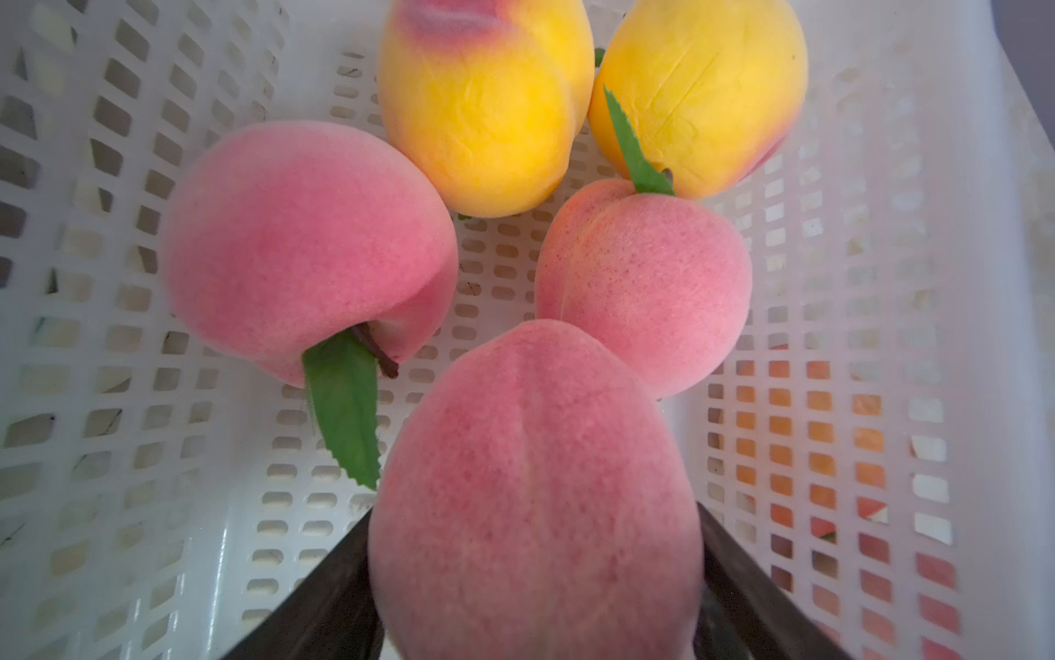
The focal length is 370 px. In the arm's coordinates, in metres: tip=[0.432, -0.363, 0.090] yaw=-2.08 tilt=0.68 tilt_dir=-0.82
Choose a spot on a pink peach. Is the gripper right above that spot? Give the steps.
Pink peach: pixel (534, 501)
Spot straight below the gripper: (531, 526)
Gap right in the picture ≈ -0.007 m
Gap up in the picture ≈ 0.015 m
Picture right, in the arm's axes = (cos(yaw), sin(yaw)) = (cos(-2.08), sin(-2.08)) = (-0.487, -0.873)
Picture up, in the arm's axes = (-sin(yaw), cos(yaw)) = (0.873, -0.487)
Move = gap right · picture right + gap up · picture up = -0.007 · (-0.487, -0.873) + 0.015 · (0.873, -0.487) = (0.017, -0.001) m
Target = tip + move = (0.432, -0.363) + (0.017, -0.001) = (0.449, -0.364) m
Distance to move = √(0.017² + (-0.001)²) = 0.017 m
Lined up (within 0.02 m)? 0.017 < 0.02, so yes
